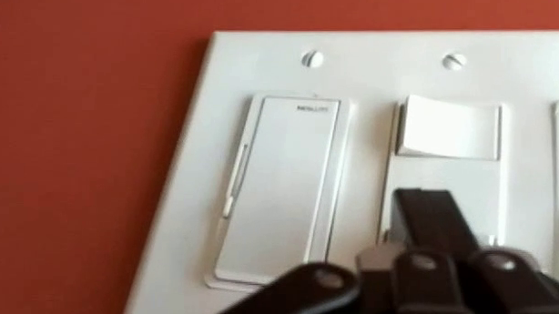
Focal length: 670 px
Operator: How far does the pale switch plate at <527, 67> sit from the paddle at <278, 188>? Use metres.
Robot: 0.079 m
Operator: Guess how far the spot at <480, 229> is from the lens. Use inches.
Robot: 6.5 in
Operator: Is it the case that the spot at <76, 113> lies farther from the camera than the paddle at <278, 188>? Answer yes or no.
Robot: yes
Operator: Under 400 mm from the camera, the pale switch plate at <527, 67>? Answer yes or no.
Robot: yes
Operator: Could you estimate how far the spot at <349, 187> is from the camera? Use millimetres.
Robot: 182 mm
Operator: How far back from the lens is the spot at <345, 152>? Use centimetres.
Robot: 18.7 cm
